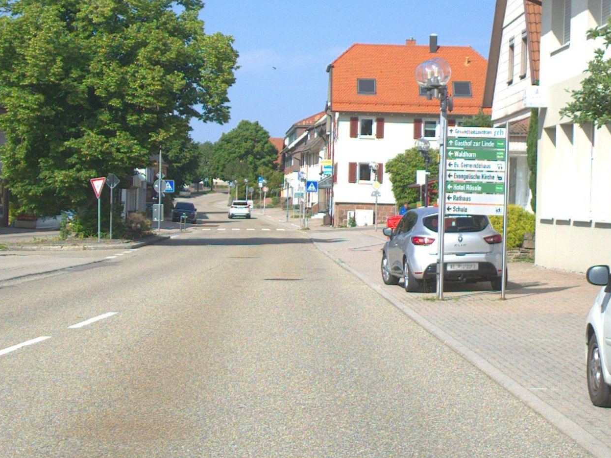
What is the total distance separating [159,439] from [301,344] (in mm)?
7661

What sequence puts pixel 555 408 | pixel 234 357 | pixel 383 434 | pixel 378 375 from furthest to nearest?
1. pixel 234 357
2. pixel 378 375
3. pixel 555 408
4. pixel 383 434

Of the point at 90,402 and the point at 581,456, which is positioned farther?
the point at 90,402

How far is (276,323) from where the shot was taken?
22189mm

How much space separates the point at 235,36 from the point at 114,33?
541cm

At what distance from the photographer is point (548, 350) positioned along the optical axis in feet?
58.8

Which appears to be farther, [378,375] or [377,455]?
[378,375]

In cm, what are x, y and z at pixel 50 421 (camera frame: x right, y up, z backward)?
(-183, -137, -1203)

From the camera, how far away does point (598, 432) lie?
11.3 meters

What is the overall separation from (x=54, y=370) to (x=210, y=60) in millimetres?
49619

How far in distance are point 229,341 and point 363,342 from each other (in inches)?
60.4

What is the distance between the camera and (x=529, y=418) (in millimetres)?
12207

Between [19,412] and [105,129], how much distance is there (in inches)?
1948

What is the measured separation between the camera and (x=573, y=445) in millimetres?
10923

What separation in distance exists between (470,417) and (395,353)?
5.43 m

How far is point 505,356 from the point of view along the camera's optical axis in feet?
56.1

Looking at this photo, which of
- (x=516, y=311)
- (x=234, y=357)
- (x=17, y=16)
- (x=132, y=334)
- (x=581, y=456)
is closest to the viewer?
(x=581, y=456)

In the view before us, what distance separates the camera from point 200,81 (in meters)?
64.0

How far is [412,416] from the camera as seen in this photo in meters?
12.3

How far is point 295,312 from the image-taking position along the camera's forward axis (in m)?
24.4

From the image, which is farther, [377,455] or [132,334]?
[132,334]

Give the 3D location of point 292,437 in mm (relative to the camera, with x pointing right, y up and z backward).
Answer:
(-87, -1390, -11271)

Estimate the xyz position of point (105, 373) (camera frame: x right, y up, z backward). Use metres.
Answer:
(-1.83, -1.31, -15.32)
